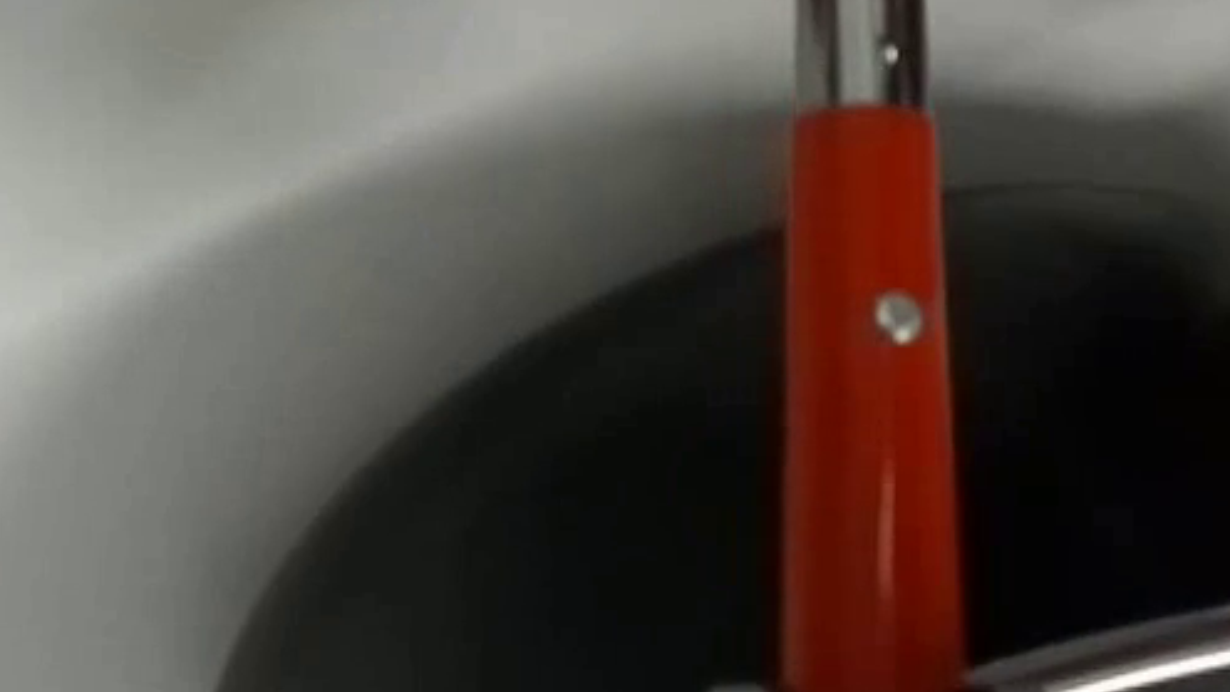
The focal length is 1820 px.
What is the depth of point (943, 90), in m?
0.26
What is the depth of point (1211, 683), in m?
0.20
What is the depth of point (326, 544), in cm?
26.2
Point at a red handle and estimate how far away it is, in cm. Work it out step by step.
Location: (874, 626)
Edge pixels: (783, 576), (959, 569)
Size in pixels = sqrt((959 - 783)**2 + (576 - 569)**2) = 176 px
True size ~ 1.5 cm
Depth = focal length * true size / size in pixels = 1820 * 1.5 / 176 = 15.5 cm
